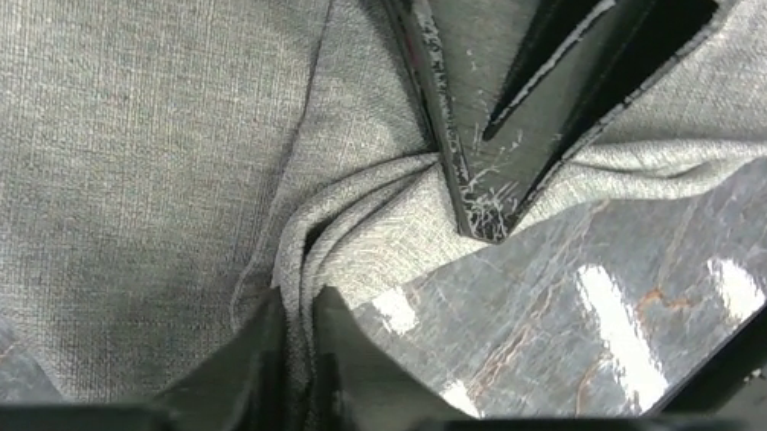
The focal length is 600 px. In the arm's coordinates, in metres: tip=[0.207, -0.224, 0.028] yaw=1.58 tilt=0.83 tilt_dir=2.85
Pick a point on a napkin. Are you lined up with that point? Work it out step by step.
Napkin: pixel (116, 89)
Going straight down, the gripper lands at: (299, 301)
Error right in the image ≈ -0.043 m
Error up in the image ≈ 0.053 m
Image right, in the arm's axes = (cos(yaw), sin(yaw)) = (cos(1.58), sin(1.58)) = (-0.009, 1.000)
Image up, in the arm's axes = (-sin(yaw), cos(yaw)) = (-1.000, -0.009)
Move = error right * image right + error up * image up = -0.043 * (-0.009, 1.000) + 0.053 * (-1.000, -0.009) = (-0.053, -0.043) m
Target = tip + move = (0.207, -0.224) + (-0.053, -0.043) = (0.154, -0.267) m
Length of the move = sqrt((-0.053)^2 + (-0.043)^2) = 0.068 m
Lined up (within 0.02 m)? 0.068 >= 0.02, so no
